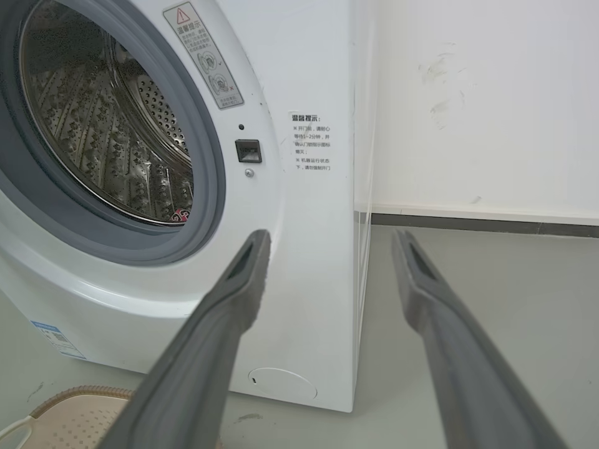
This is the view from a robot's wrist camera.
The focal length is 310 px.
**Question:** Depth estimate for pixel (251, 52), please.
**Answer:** 22.0 cm.

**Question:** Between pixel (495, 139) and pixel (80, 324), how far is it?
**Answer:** 97.5 cm.

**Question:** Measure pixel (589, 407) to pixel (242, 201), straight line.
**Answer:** 67.5 cm.

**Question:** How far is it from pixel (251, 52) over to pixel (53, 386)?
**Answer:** 77.9 cm.

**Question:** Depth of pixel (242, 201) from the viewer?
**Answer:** 32.7 cm.

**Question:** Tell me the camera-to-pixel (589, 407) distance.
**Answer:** 47.2 cm.

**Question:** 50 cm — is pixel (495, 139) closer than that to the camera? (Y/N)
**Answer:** N.

